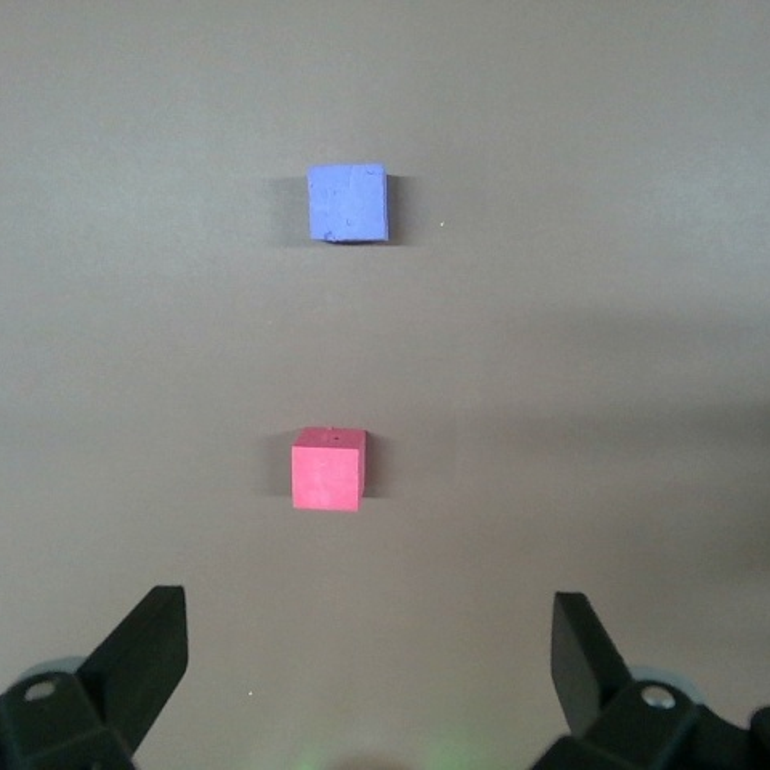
The distance separating the pinkish-red cube seen at (x=328, y=470) from the fingertips is 393 millimetres.
Only counting the approach direction, the purple cube seen at (x=348, y=204) is forward of the fingertip plane by 354 millimetres.
To line the gripper up with the purple cube seen at (x=348, y=204), it should move 39 millimetres to the left and 183 millimetres up.
